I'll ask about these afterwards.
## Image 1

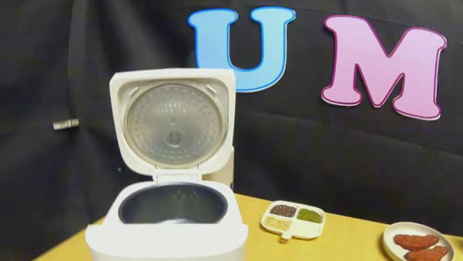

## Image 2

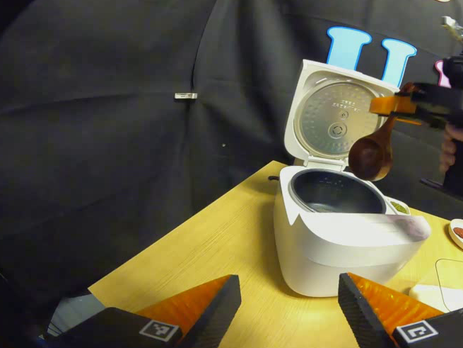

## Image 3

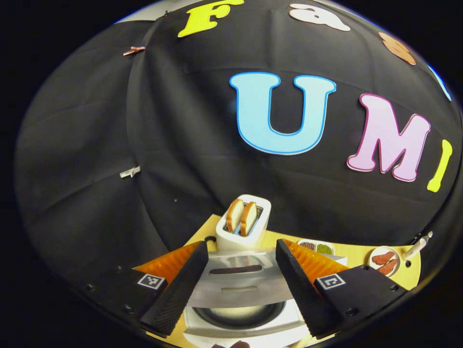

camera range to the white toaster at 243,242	35.7 centimetres
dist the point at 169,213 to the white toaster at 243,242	54.8 centimetres
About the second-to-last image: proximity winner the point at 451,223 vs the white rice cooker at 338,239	The white rice cooker at 338,239
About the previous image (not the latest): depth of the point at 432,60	45.0 centimetres
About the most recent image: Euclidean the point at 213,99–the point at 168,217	69.7 centimetres
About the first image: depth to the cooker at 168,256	30.0 centimetres
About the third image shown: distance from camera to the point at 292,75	34.6 centimetres
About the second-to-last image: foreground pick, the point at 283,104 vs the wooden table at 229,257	The wooden table at 229,257
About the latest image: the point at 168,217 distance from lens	77.2 centimetres
